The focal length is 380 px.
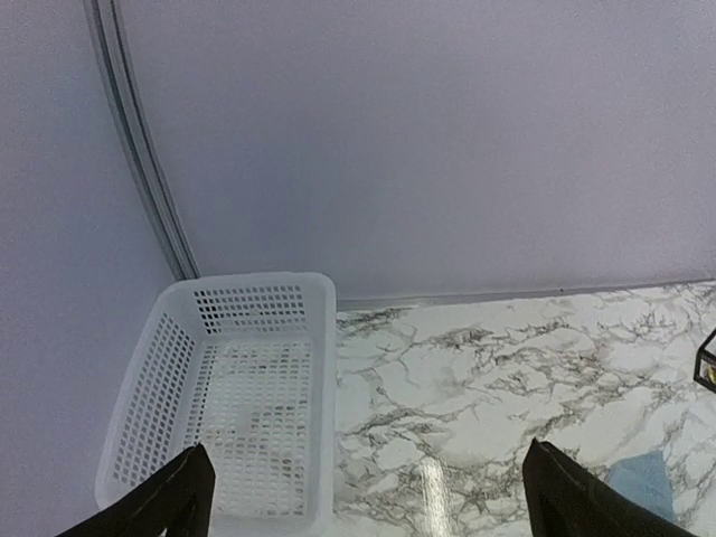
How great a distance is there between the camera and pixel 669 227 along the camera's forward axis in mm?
542

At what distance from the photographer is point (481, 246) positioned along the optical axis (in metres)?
0.568

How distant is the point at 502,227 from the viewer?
54.3cm

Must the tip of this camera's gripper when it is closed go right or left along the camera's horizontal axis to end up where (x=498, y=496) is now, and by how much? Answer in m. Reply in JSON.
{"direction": "right", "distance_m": 0.160}

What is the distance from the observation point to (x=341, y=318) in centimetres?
59.7

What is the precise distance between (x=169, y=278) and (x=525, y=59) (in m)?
0.595

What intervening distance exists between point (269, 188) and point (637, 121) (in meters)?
0.536

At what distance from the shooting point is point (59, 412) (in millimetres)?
270

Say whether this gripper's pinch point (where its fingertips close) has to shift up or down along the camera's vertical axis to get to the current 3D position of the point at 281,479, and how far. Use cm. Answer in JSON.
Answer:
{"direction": "down", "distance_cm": 19.5}

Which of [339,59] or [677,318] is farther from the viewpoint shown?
[677,318]

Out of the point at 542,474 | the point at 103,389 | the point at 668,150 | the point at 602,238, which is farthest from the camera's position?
the point at 602,238

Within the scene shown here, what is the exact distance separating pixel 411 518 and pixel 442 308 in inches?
13.17

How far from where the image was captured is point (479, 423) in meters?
0.458

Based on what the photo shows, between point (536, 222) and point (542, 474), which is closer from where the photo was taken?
point (542, 474)

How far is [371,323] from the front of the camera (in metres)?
0.588

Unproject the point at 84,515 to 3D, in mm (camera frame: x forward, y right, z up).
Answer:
(261, -291, -248)

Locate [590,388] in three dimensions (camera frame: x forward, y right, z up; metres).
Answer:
(0.479, 0.337, -0.168)

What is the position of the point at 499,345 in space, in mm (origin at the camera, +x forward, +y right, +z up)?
(548, 206, -106)

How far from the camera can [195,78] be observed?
0.378 m

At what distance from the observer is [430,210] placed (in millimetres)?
521

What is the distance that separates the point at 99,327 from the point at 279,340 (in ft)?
0.896

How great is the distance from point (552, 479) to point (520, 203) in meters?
0.499

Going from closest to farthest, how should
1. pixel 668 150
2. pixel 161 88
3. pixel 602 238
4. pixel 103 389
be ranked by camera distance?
pixel 103 389 → pixel 161 88 → pixel 668 150 → pixel 602 238

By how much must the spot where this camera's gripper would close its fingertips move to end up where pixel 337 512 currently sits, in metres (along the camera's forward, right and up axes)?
(0.286, -0.033, -0.222)

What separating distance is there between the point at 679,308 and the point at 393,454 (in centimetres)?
63.8

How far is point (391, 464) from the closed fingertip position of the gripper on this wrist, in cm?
37.6

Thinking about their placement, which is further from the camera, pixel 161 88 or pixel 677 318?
pixel 677 318
